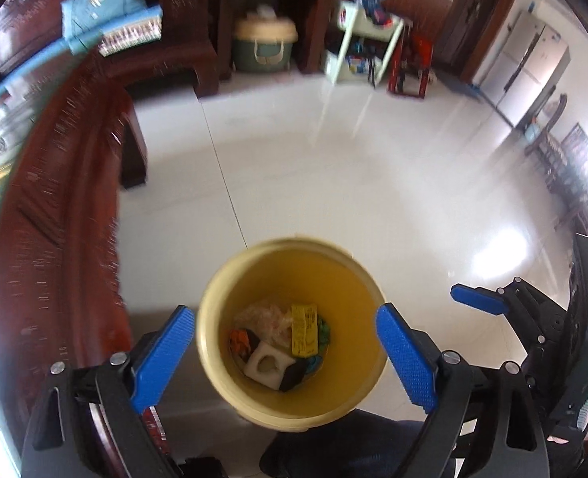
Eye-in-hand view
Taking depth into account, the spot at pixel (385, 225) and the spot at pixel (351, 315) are 414 millimeters apart.
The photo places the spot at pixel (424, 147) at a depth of 1055 millimeters.
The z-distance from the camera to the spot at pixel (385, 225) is 765 millimeters.
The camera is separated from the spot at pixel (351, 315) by 449 millimeters.
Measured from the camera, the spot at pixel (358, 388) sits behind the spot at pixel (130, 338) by 41 millimeters.
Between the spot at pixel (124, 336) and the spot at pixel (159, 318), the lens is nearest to the spot at pixel (124, 336).
